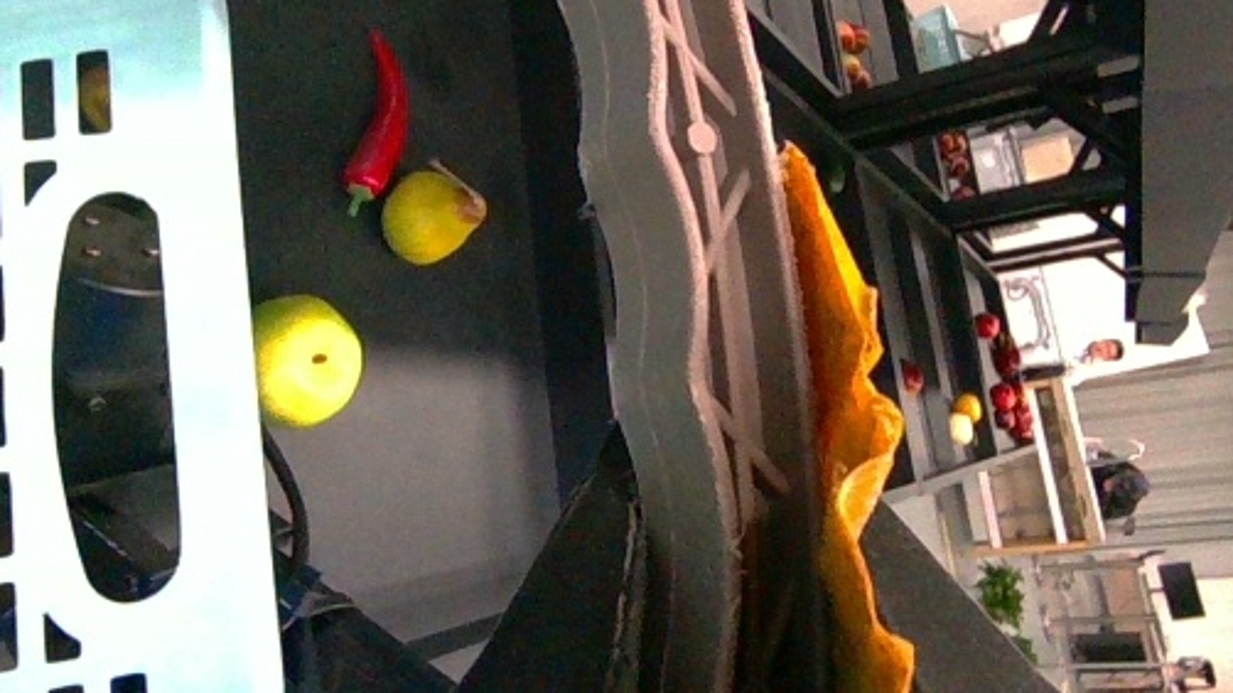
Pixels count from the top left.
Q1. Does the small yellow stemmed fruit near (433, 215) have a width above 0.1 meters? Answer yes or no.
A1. No

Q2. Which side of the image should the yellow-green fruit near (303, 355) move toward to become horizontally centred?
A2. Right

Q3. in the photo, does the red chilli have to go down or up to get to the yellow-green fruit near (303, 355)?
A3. Down

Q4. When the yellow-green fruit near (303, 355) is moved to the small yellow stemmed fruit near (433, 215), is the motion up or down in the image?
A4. Up

